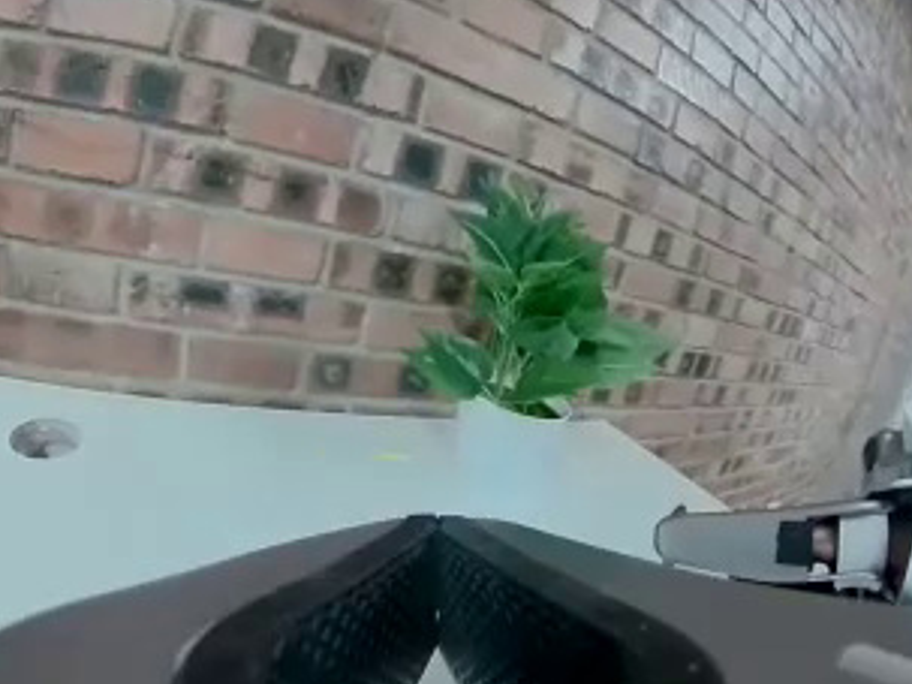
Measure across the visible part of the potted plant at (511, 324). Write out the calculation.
Real span ≈ 18.9 cm
Opposite edges: (427, 383), (603, 262)
Span in pixels = √((603 − 427)² + (383 − 262)²) = 214 px
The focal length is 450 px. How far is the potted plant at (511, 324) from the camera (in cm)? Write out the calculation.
Distance = focal length × real span ÷ span in pixels = 450 × 18.9 ÷ 214 = 39.7 cm
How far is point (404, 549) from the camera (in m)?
0.092
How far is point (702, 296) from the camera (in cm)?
71.7
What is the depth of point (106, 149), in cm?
33.7
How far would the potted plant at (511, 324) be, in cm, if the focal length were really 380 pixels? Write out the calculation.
Distance = focal length × real span ÷ span in pixels = 380 × 18.9 ÷ 214 = 33.6 cm
